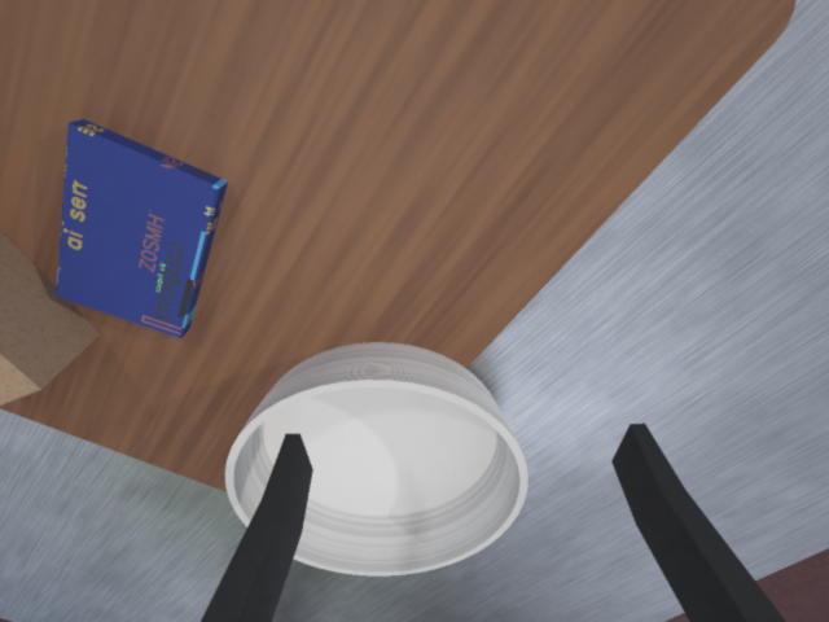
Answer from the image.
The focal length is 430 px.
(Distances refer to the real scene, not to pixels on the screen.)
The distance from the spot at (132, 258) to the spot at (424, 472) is 7 inches.
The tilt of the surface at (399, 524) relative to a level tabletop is 78 degrees.
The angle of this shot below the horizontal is 59 degrees.
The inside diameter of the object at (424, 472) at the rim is 5 inches.
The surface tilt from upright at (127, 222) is 90 degrees.
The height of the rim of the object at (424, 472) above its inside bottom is 1 inch.
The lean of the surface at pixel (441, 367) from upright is 11 degrees.
